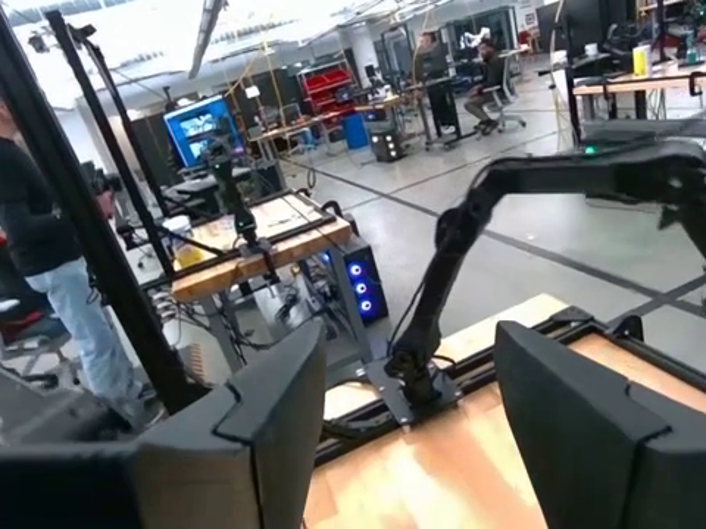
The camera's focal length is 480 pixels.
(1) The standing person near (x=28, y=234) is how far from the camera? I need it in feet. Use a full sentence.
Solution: The photo places the standing person near (x=28, y=234) at a depth of 6.8 feet.
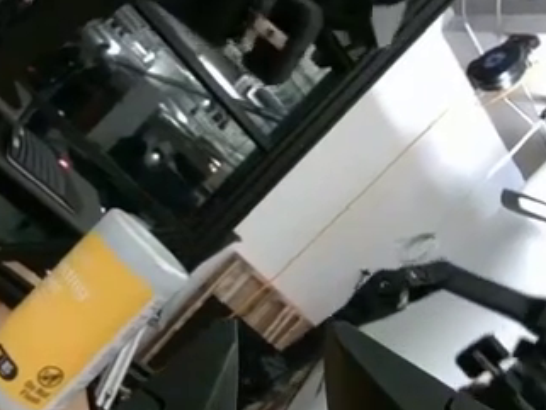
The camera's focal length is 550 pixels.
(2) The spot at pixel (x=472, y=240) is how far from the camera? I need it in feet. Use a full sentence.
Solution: The photo places the spot at pixel (x=472, y=240) at a depth of 12.3 feet.
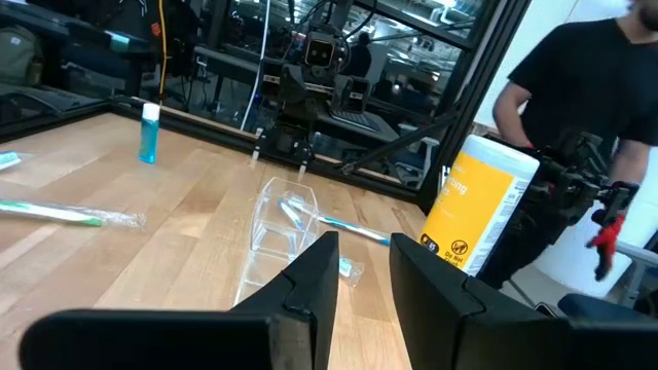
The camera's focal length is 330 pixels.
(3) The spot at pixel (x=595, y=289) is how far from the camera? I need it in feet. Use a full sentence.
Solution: The photo places the spot at pixel (x=595, y=289) at a depth of 10.0 feet.
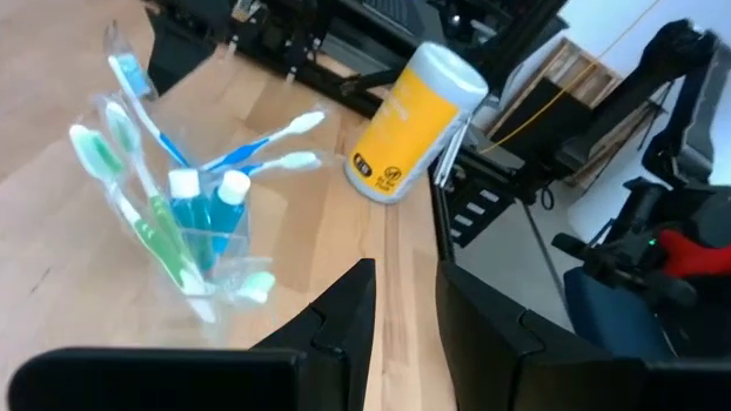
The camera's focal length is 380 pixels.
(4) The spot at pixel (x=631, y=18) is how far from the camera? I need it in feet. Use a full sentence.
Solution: The photo places the spot at pixel (x=631, y=18) at a depth of 8.9 feet.
